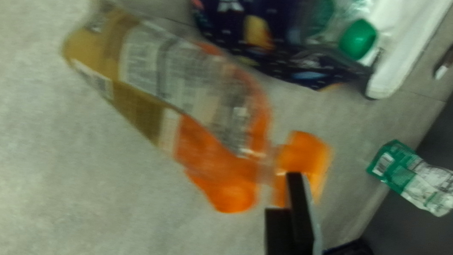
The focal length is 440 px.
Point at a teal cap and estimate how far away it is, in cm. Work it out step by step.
Pixel: (359, 36)
Edge pixels: (346, 29), (370, 48)
Size in the image = √((370 − 346)² + (48 − 29)²) = 31 px
True size ≈ 2.4 cm
Distance from the camera = focal length × true size ÷ size in the image = 440 × 2.4 ÷ 31 = 34.1 cm
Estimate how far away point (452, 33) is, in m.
0.619
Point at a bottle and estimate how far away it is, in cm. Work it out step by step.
Pixel: (428, 185)
Edge pixels: (414, 204), (434, 166)
Size in the image = √((434 − 414)² + (204 − 166)²) = 43 px
True size ≈ 6.7 cm
Distance from the camera = focal length × true size ÷ size in the image = 440 × 6.7 ÷ 43 = 68.6 cm
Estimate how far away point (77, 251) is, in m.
0.347
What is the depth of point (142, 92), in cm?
20.4
